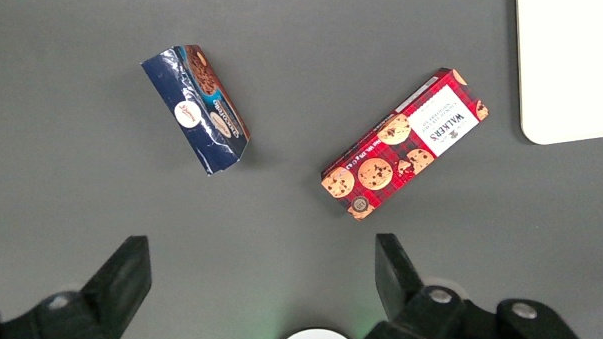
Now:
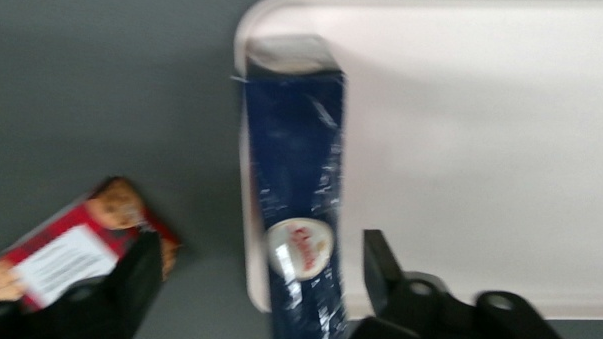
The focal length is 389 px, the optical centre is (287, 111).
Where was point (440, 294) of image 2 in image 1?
on the gripper
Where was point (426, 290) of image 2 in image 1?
on the gripper
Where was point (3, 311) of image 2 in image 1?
on the gripper
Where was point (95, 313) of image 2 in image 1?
on the gripper
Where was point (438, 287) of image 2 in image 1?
on the gripper
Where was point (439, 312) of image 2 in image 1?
on the gripper
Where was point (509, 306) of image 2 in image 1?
on the gripper
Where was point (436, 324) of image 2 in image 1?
on the gripper
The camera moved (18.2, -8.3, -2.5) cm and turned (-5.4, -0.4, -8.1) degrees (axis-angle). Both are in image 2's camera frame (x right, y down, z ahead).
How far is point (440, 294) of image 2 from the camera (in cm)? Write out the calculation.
In image 1: it moves with the camera, so can't triangulate
Depth ≈ 10.5 cm
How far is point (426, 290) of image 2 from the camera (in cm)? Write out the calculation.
In image 1: it moves with the camera, so can't triangulate
Depth ≈ 10.4 cm
